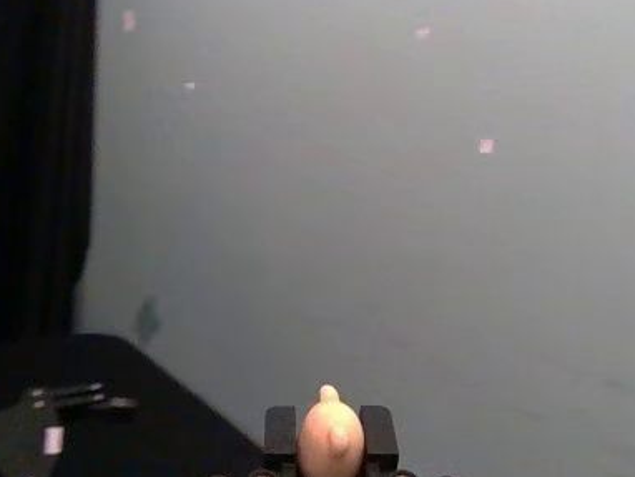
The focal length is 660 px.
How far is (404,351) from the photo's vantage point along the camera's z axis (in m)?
0.570

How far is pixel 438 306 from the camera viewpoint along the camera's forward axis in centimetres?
54.3

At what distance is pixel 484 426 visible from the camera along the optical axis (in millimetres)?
514

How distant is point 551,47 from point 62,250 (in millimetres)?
797

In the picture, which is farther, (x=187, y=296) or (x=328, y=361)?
(x=187, y=296)

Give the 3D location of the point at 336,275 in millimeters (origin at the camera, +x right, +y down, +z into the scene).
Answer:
(18, 35, 626)

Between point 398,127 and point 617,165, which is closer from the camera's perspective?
point 617,165

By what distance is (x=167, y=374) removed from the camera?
84.5cm

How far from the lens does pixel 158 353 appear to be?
880mm

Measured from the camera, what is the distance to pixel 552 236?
46.8 centimetres

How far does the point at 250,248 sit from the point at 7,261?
0.497 metres

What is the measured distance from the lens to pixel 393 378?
58.0 centimetres

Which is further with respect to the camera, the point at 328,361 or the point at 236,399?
the point at 236,399

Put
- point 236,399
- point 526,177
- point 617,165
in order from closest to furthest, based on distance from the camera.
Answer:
point 617,165 → point 526,177 → point 236,399

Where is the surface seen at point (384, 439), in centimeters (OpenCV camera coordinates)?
(1.6, 4.9, 16.0)

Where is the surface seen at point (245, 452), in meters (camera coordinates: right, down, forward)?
(-0.076, 0.225, 0.690)

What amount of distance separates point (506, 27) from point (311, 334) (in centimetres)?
33.7

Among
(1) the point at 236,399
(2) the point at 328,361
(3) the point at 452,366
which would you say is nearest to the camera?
(3) the point at 452,366

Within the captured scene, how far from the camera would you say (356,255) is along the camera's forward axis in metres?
0.607

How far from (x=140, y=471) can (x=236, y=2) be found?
0.509m

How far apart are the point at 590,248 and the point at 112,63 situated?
753 millimetres

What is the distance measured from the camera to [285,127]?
0.675 meters

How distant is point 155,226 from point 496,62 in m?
0.531
